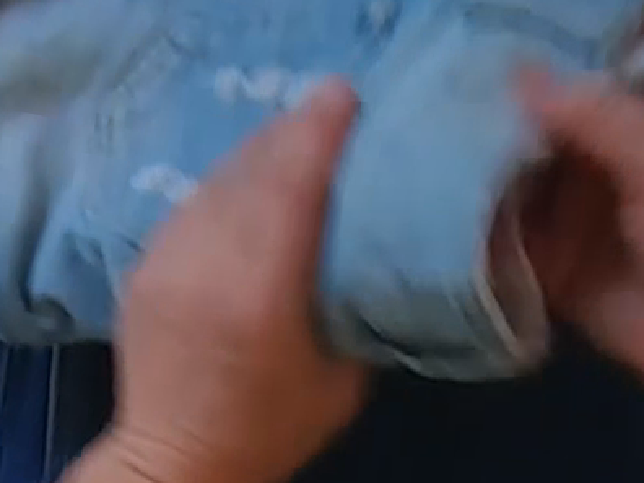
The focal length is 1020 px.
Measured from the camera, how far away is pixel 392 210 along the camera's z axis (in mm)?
290

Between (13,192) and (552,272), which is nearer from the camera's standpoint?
(552,272)

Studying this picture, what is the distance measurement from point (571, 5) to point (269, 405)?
0.509ft

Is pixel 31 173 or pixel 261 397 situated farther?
pixel 31 173

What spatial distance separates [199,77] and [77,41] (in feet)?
0.190

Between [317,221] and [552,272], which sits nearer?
[317,221]

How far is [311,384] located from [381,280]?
4.5cm

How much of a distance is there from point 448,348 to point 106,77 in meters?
0.204

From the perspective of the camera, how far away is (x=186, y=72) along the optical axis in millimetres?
415

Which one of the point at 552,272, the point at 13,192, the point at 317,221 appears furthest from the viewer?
the point at 13,192

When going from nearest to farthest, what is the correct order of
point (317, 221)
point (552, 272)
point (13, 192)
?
point (317, 221), point (552, 272), point (13, 192)

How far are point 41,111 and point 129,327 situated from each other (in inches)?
5.21

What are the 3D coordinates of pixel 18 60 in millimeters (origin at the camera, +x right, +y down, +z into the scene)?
(-128, -76, 422)

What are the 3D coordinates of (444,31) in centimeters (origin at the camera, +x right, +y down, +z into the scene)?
(4.0, -6.9, 34.3)

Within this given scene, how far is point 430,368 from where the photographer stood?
304 mm

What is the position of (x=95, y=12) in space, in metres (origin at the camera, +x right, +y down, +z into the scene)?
(-0.096, -0.097, 0.426)

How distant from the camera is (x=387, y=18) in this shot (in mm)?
365

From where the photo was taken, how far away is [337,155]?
1.011 ft

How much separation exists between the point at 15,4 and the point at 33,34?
0.016m

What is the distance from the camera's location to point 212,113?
0.399 metres

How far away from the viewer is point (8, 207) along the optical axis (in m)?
0.405

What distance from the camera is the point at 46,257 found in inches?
15.62

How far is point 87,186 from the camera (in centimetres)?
40.9
